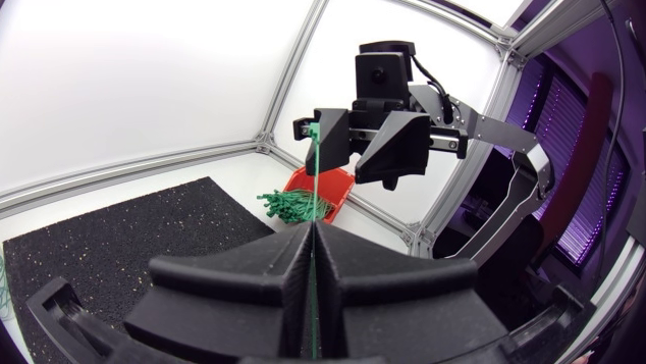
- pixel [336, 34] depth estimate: 72.0 centimetres
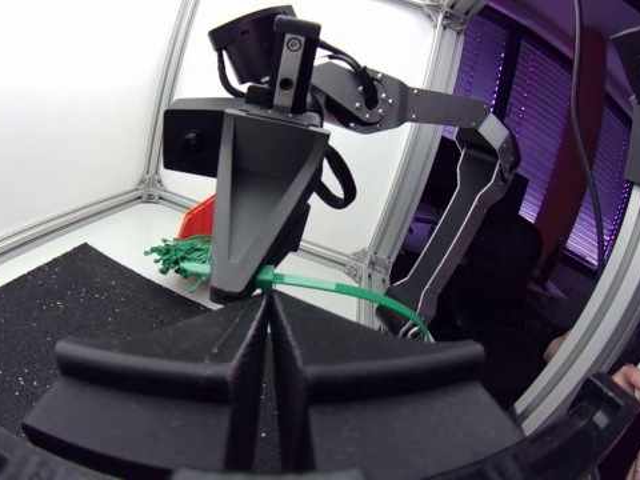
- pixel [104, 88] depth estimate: 52.0 centimetres
